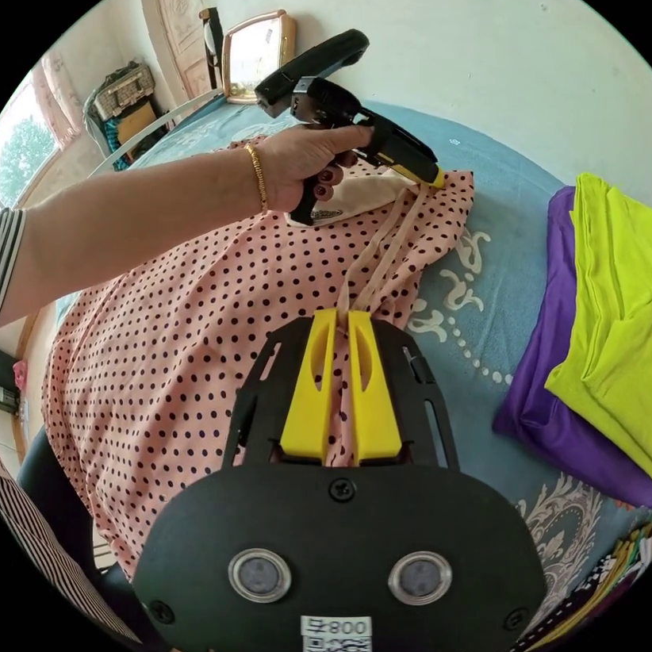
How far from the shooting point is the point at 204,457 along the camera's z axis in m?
0.19

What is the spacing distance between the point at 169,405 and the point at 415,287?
300 mm

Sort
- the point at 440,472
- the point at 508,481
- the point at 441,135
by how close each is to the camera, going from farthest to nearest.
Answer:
1. the point at 441,135
2. the point at 508,481
3. the point at 440,472

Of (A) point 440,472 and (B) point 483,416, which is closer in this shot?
(A) point 440,472

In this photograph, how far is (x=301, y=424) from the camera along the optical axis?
67 millimetres

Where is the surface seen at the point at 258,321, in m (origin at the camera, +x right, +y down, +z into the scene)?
(-0.072, -0.005, 0.232)

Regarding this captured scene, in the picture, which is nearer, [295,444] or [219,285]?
[295,444]

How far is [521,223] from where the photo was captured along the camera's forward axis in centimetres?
25.2

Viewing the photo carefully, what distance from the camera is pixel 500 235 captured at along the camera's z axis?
0.819 ft

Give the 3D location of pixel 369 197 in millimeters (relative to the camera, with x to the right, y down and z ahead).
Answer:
(57, -176, 271)

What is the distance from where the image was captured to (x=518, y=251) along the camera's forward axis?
236 mm

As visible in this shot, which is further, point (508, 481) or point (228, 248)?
point (228, 248)

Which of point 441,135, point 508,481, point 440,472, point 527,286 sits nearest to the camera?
point 440,472

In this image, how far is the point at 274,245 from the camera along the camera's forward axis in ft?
0.87

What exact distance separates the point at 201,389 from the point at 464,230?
15.32 inches

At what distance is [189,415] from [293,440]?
20.5 centimetres

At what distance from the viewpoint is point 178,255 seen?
0.947 feet

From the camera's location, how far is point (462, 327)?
21.6cm

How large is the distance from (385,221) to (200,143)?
0.74 meters

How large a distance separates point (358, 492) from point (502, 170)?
1.891ft

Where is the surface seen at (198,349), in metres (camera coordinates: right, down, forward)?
(-0.141, 0.026, 0.224)

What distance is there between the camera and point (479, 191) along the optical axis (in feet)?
0.94

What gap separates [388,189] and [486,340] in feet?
0.79
